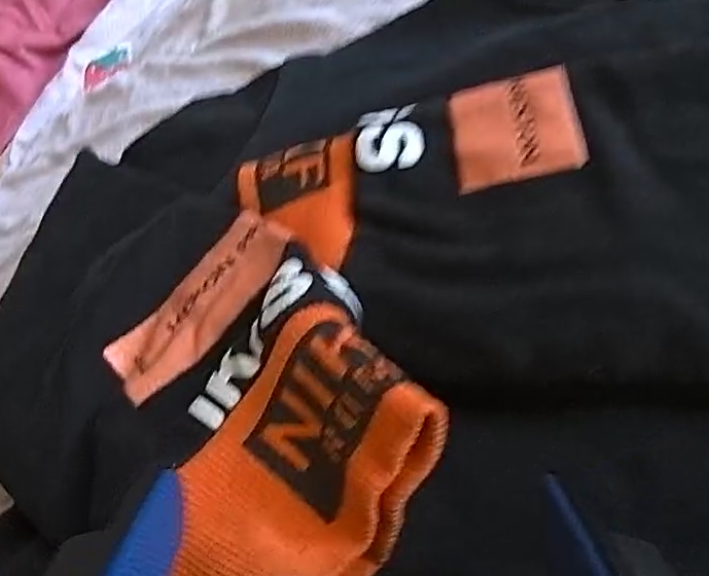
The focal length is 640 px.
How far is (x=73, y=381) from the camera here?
193mm

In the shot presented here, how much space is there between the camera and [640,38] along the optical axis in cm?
19.8

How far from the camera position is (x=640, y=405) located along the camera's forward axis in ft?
0.43

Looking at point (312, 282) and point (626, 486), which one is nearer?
point (626, 486)

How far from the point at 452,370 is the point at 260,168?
0.387 feet

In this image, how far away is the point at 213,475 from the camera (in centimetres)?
14.9

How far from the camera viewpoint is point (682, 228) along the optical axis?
6.02 inches

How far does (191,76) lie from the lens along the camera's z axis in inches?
14.82

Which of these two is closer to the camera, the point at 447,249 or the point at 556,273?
the point at 556,273

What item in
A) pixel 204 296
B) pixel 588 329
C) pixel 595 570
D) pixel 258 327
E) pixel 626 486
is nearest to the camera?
pixel 595 570

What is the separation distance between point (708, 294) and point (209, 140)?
0.712ft

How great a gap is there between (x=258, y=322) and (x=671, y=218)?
0.385ft

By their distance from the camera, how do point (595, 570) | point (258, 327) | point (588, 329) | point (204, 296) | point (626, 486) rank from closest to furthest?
point (595, 570) → point (626, 486) → point (588, 329) → point (258, 327) → point (204, 296)

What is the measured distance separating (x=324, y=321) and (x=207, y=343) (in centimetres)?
4.9

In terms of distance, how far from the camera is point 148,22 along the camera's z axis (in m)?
0.56

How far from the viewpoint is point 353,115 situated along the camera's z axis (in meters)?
0.24

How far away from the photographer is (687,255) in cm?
14.8

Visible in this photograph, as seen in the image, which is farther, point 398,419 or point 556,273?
point 556,273

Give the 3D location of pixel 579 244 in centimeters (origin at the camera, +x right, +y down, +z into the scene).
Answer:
(6.1, -1.2, 16.5)

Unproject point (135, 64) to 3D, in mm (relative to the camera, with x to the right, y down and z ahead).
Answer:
(-186, -192, 492)

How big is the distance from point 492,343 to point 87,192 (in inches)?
8.02

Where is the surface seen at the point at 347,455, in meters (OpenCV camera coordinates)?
(-0.002, 0.036, 0.133)

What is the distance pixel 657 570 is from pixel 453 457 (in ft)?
0.23
